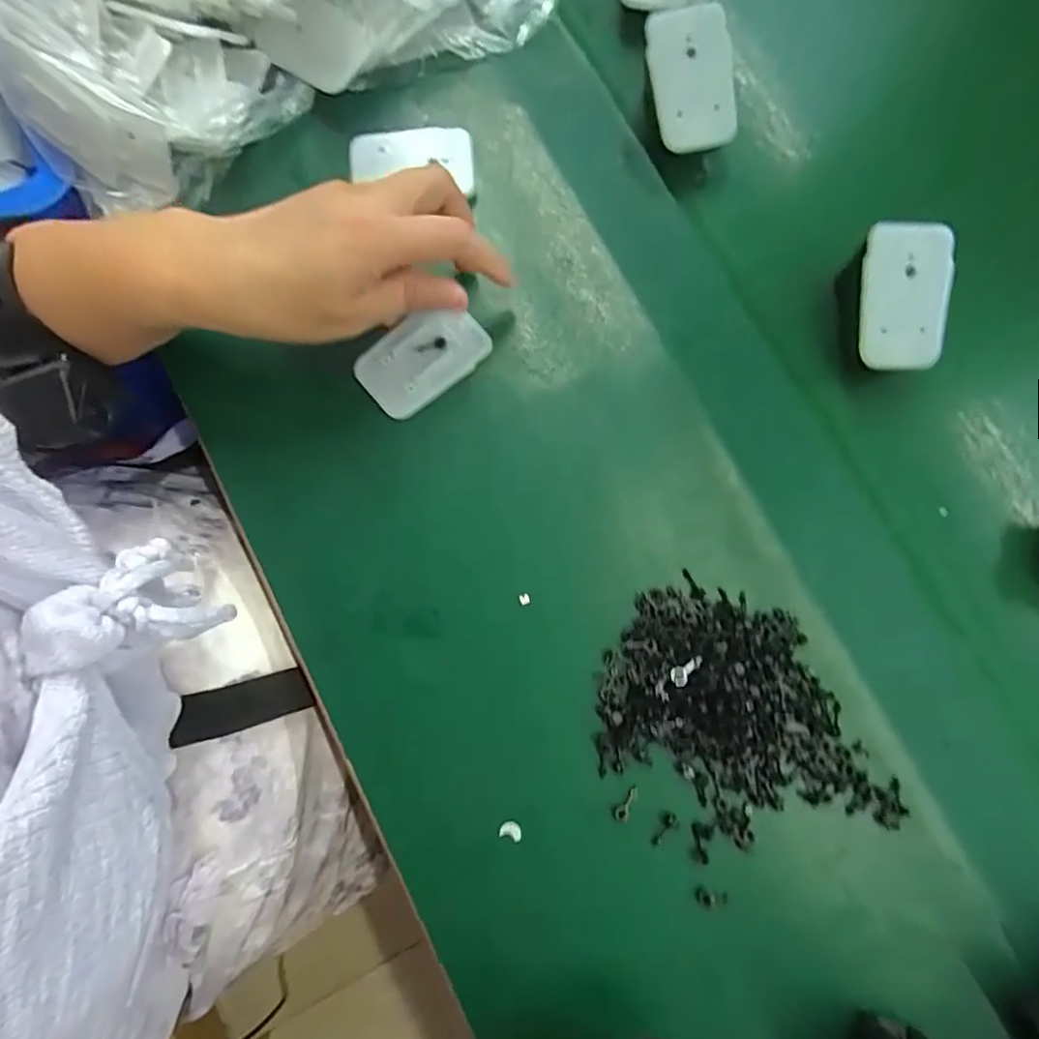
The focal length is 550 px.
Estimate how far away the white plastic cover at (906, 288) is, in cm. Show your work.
Endpoints: (909, 221), (903, 371)
Real size ≈ 7.4 cm
Size in pixels = √((909 − 903)² + (371 − 221)²) = 150 px
Distance from the camera = focal length × real size ÷ size in pixels = 550 × 7.4 ÷ 150 = 27.1 cm
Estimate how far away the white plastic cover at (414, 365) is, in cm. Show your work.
Endpoints: (370, 396), (474, 317)
Real size ≈ 7.0 cm
Size in pixels = √((474 − 370)² + (396 − 317)²) = 131 px
Distance from the camera = focal length × real size ÷ size in pixels = 550 × 7.0 ÷ 131 = 29.4 cm
